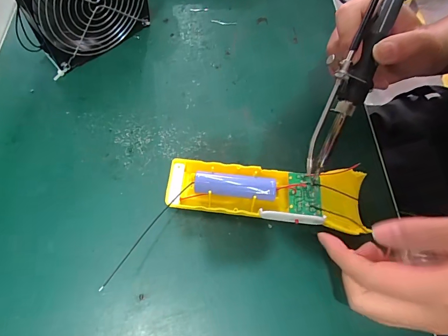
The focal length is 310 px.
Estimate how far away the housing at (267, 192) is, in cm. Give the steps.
Opposite edges: (166, 192), (359, 201)
True size ≈ 16.3 cm
Size in the image = √((359 - 166)² + (201 - 192)²) = 193 px
Distance from the camera = focal length × true size / size in the image = 310 × 16.3 / 193 = 26.2 cm
